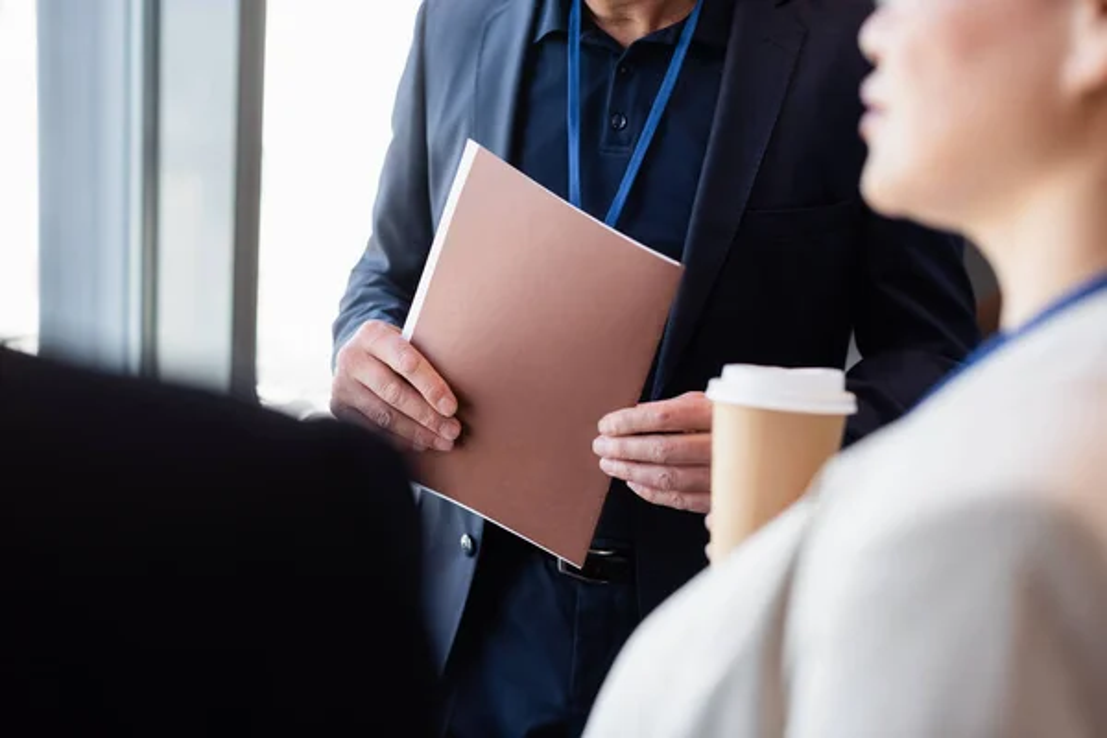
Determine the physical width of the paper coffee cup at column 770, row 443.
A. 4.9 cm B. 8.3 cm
B.
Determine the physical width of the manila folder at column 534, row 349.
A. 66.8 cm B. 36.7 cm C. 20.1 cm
C.
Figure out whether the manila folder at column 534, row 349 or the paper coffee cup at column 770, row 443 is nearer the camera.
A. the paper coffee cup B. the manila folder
A.
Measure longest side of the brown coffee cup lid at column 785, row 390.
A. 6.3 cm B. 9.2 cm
B.
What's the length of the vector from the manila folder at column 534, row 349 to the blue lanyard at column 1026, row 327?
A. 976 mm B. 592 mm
B.
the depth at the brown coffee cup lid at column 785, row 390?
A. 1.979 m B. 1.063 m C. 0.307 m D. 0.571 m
B.
